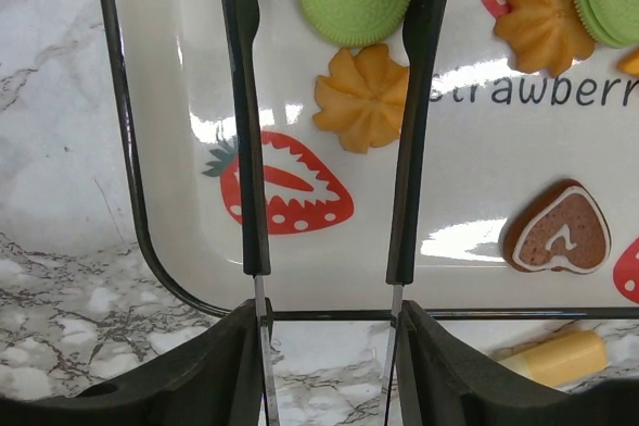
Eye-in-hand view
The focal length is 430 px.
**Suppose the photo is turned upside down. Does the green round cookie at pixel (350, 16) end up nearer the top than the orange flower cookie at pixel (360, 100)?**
No.

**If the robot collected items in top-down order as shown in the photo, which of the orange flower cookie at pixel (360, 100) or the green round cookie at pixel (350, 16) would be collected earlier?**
The green round cookie.

